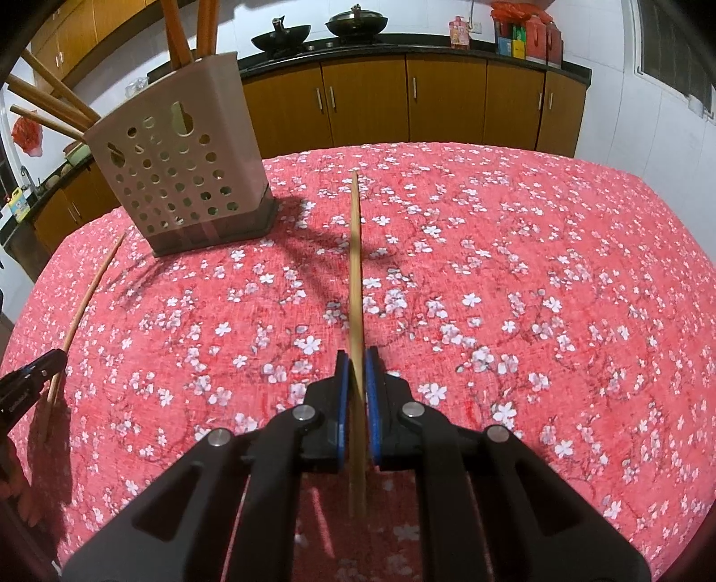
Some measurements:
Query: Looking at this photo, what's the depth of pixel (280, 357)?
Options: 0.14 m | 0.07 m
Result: 0.14 m
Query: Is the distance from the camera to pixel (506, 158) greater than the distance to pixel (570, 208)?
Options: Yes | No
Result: Yes
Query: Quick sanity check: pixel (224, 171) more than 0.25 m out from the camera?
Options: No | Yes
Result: No
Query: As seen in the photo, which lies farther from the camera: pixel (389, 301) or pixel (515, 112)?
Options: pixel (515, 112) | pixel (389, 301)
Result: pixel (515, 112)
